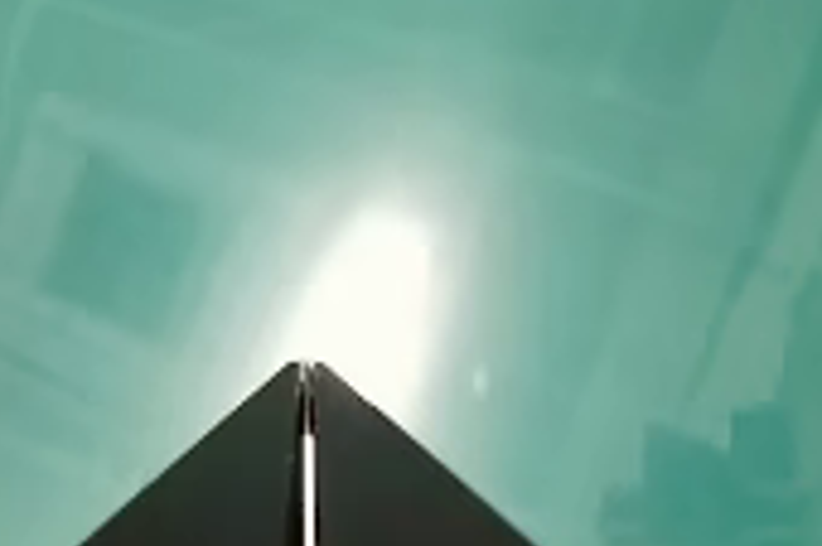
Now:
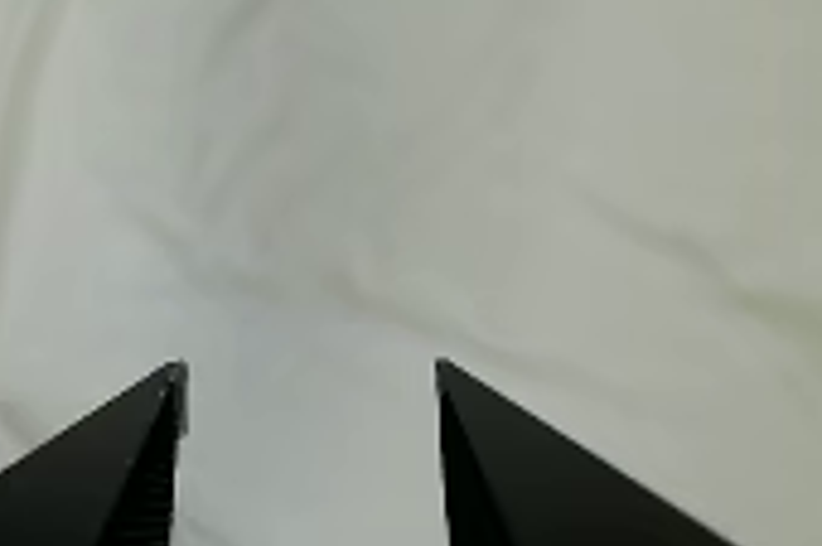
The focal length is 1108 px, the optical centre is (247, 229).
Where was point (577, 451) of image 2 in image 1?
on the gripper
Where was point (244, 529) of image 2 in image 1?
out of view
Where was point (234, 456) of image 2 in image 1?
out of view
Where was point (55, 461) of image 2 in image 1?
on the gripper
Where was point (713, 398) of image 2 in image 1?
out of view
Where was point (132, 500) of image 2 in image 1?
on the gripper
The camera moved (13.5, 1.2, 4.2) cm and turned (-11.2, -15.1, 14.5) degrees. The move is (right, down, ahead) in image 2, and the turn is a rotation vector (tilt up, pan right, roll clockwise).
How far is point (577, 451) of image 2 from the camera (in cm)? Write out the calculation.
Match in image 1: it moves with the camera, so can't triangulate
Depth ≈ 13.7 cm
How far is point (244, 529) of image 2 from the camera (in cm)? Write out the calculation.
Match in image 1: out of view, so can't triangulate
Depth ≈ 45.9 cm
